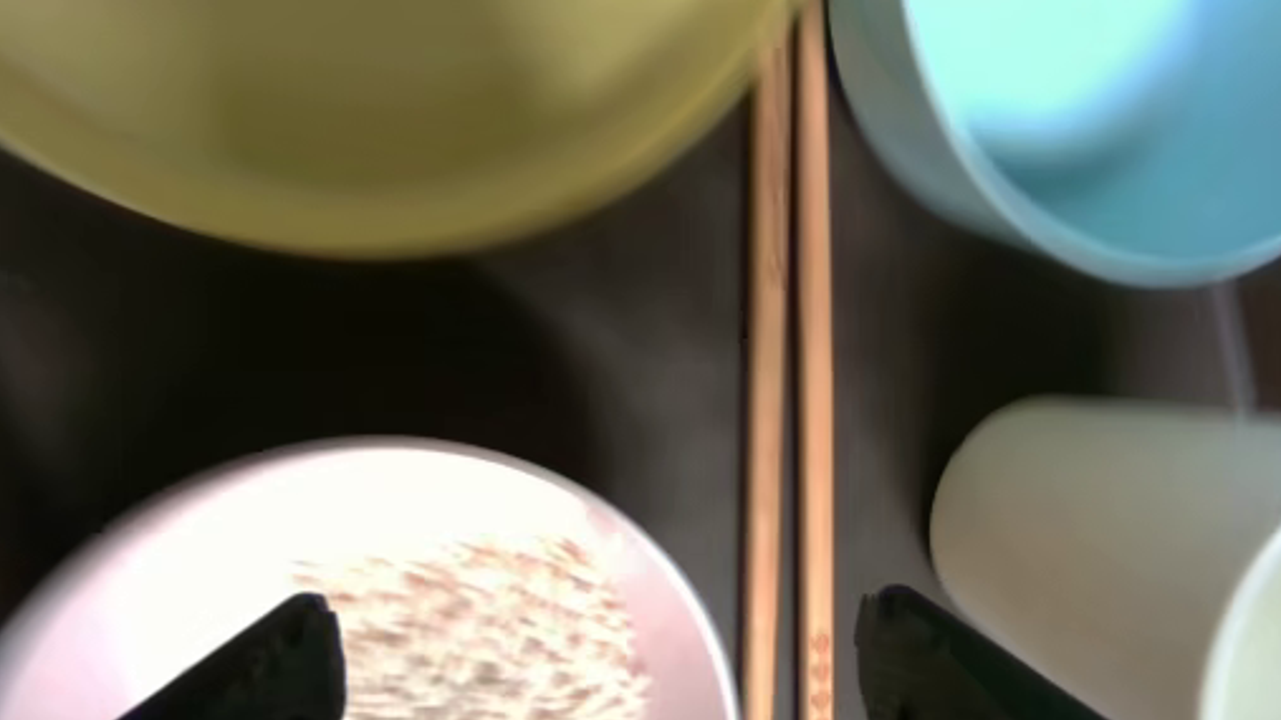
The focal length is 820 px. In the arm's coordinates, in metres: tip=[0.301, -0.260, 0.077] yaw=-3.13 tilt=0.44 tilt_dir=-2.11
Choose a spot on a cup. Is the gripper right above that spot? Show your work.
Cup: at (1160, 539)
Going straight down, the gripper lands at: (508, 491)
Offset right in the image ≈ 0.097 m
Offset up in the image ≈ 0.000 m
Image right, in the arm's axes = (cos(yaw), sin(yaw)) = (cos(-3.13), sin(-3.13)) = (-1.000, -0.012)
Image up, in the arm's axes = (-sin(yaw), cos(yaw)) = (0.012, -1.000)
Move = offset right · image right + offset up · image up = 0.097 · (-1.000, -0.012) + 0.000 · (0.012, -1.000) = (-0.097, -0.001) m
Goal = tip + move = (0.301, -0.260) + (-0.097, -0.001) = (0.204, -0.261) m
Distance to move = √((-0.097)² + (-0.001)²) = 0.097 m
Lined up (within 0.02 m)? 0.097 ≥ 0.02, so no
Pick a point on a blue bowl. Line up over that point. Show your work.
Blue bowl: at (1118, 41)
Going straight down, the gripper lands at: (508, 491)
Offset right in the image ≈ 0.141 m
Offset up in the image ≈ 0.095 m
Image right, in the arm's axes = (cos(yaw), sin(yaw)) = (cos(-3.13), sin(-3.13)) = (-1.000, -0.012)
Image up, in the arm's axes = (-sin(yaw), cos(yaw)) = (0.012, -1.000)
Move = offset right · image right + offset up · image up = 0.141 · (-1.000, -0.012) + 0.095 · (0.012, -1.000) = (-0.140, -0.097) m
Goal = tip + move = (0.301, -0.260) + (-0.140, -0.097) = (0.161, -0.357) m
Distance to move = √((-0.140)² + (-0.097)²) = 0.170 m
Already lined up (within 0.02 m)? 0.170 ≥ 0.02, so no
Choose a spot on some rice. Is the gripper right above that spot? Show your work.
Rice: at (499, 683)
Going straight down, the gripper lands at: (508, 491)
Offset right in the image ≈ -0.001 m
Offset up in the image ≈ -0.041 m
Image right, in the arm's axes = (cos(yaw), sin(yaw)) = (cos(-3.13), sin(-3.13)) = (-1.000, -0.012)
Image up, in the arm's axes = (-sin(yaw), cos(yaw)) = (0.012, -1.000)
Move = offset right · image right + offset up · image up = -0.001 · (-1.000, -0.012) + (-0.041) · (0.012, -1.000) = (0.001, 0.041) m
Goal = tip + move = (0.301, -0.260) + (0.001, 0.041) = (0.302, -0.219) m
Distance to move = √(0.001² + 0.041²) = 0.041 m
Lined up (within 0.02 m)? 0.041 ≥ 0.02, so no
